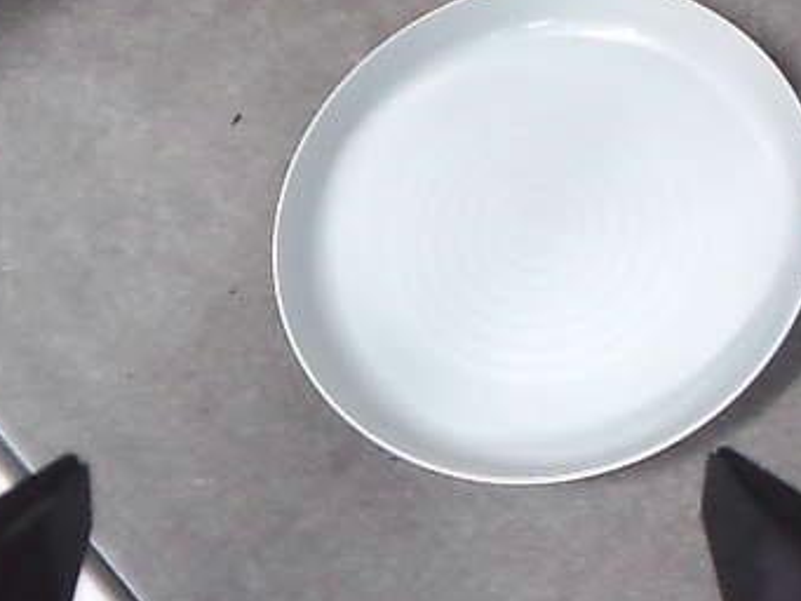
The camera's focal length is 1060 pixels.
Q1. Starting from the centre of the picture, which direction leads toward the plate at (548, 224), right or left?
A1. right

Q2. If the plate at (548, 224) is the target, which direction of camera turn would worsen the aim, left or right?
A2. left

